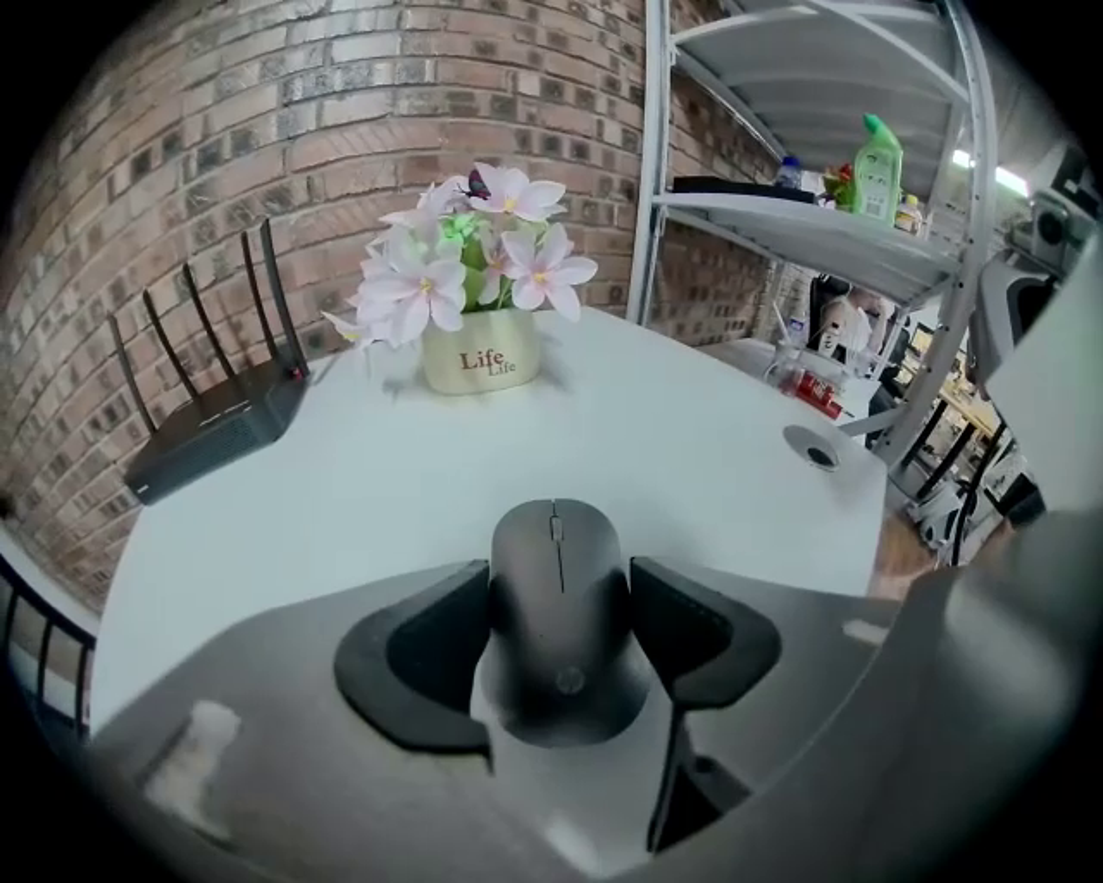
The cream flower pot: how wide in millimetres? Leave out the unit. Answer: 71
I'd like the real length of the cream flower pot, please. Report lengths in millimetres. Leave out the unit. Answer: 114
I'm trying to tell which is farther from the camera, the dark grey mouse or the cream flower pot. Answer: cream flower pot
